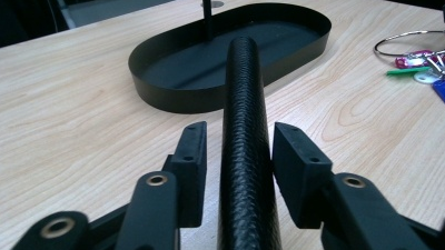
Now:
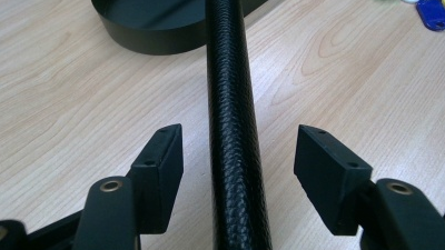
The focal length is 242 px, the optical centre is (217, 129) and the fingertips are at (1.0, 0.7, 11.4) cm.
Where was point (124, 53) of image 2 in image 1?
[148, 110]
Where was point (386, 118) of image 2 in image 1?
[421, 191]
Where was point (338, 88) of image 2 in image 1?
[362, 156]
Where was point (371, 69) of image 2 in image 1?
[395, 140]
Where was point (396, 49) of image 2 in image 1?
[419, 123]
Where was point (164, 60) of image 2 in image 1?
[185, 118]
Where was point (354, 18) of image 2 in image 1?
[371, 93]
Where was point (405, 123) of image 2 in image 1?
out of view
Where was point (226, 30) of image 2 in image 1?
[245, 80]
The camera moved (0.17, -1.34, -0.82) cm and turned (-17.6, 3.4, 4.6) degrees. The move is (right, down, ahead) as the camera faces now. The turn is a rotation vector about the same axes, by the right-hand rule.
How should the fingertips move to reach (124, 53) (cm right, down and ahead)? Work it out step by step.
Match in image 1: (148, 110)
Lens distortion: small
Corrected for the turn = (148, 110) rotated by (17.6, -3.4, -4.6) degrees = (122, 37)
Disparity in y = 37 - 53 = -16 px
Pixels from centre = 37 - 129 = -92 px
Depth = (focal length * move down - pixels from centre * move ahead) / disparity = (242 * (-1.34) - (-92) * (-0.82)) / (-16) = (-324.28 - 75.44) / (-16) = -399.72 / (-16) = 25.0 cm
Right of the camera = (x - centre x) * depth / focal length = (124 - 217) * 25.0 / 242 = -9.6 cm
Down from the camera = (y - centre y) * depth / focal length = (53 - 129) * 25.0 / 242 = -7.9 cm
Offset = (right, down, depth) - fingertips = (-9.6, -7.9, 25.0) - (1.0, 0.7, 11.4) = (-10.6, -8.6, 13.6) cm
Between the fingers? no
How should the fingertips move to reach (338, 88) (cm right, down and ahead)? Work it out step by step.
Match in image 1: (362, 156)
Lens distortion: small
Corrected for the turn = (362, 156) rotated by (17.6, -3.4, -4.6) degrees = (344, 70)
Disparity in y = 70 - 88 = -18 px
Pixels from centre = 70 - 129 = -59 px
Depth = (focal length * move down - pixels from centre * move ahead) / disparity = (242 * (-1.34) - (-59) * (-0.82)) / (-18) = (-324.28 - 48.38) / (-18) = -372.66 / (-18) = 20.7 cm
Right of the camera ≈ 10.5 cm
Down from the camera ≈ -3.5 cm
Offset = (right, down, depth) - fingertips = (10.5, -3.5, 20.7) - (1.0, 0.7, 11.4) = (9.5, -4.2, 9.3) cm
Between the fingers? no
